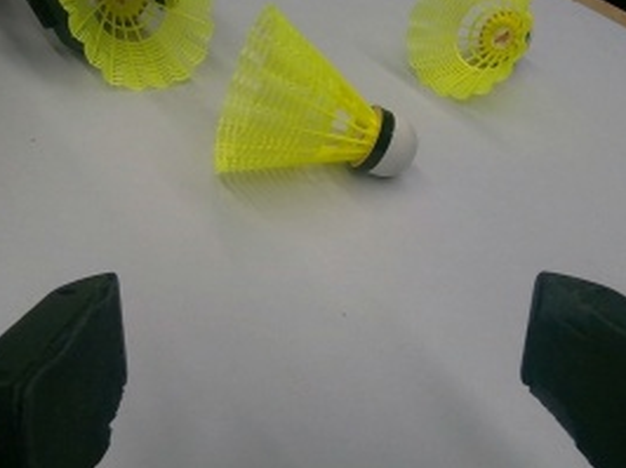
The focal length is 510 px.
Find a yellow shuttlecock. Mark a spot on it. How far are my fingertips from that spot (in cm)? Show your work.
Where the fingertips would meet: at (319, 295), depth ≈ 11.2 cm
Yellow shuttlecock: at (140, 24), depth ≈ 23.9 cm
Ahead = object depth − fingertip depth = 23.9 − 11.2 = 12.7 cm
Right of the fingertips ≈ -7.4 cm
Down from the fingertips ≈ -12.0 cm
Distance = √(ahead² + right² + down²) = √(12.7² + (-7.4)² + (-12.0)²) = 19.0 cm
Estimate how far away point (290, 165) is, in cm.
22.1
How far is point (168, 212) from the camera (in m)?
0.19
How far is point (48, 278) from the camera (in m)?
0.17
